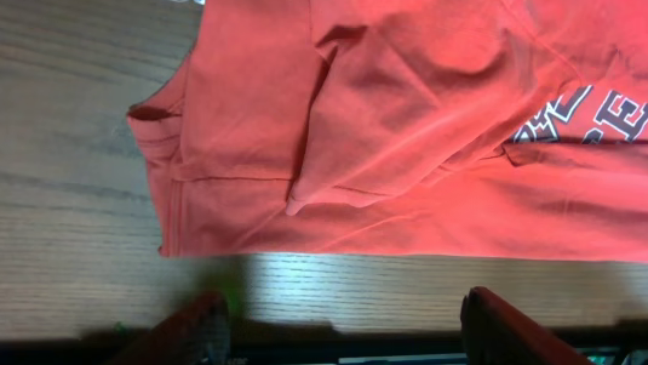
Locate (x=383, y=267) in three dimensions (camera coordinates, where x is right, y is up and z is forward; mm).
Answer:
(50, -70, 326)

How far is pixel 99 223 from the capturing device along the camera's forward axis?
0.902ft

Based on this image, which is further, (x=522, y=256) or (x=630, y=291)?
(x=630, y=291)

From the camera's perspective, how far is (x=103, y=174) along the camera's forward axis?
0.857 ft

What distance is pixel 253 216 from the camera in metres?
0.283

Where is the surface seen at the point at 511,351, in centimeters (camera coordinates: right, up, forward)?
(3.4, -3.1, 7.0)

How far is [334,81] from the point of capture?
0.249 m

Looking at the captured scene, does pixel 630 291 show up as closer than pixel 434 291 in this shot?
No

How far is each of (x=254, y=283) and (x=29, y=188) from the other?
16.2 cm

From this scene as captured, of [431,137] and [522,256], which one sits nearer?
[431,137]

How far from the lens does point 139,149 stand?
25.5 centimetres

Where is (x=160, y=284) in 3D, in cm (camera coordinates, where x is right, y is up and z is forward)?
(-12.1, -7.6, 30.2)

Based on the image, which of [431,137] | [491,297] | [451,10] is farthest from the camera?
[431,137]

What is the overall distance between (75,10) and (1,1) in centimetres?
3.5

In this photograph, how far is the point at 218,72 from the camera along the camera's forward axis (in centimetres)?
23.6

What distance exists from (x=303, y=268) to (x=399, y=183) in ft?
0.334

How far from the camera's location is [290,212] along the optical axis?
285mm

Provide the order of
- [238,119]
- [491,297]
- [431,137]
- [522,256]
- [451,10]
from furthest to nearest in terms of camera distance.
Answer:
[522,256]
[431,137]
[238,119]
[451,10]
[491,297]

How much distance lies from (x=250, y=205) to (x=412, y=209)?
12.0cm

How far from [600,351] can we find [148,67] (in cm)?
48.5

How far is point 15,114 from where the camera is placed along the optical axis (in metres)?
0.239

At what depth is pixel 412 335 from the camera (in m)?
0.365

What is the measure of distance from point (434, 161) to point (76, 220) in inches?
9.77
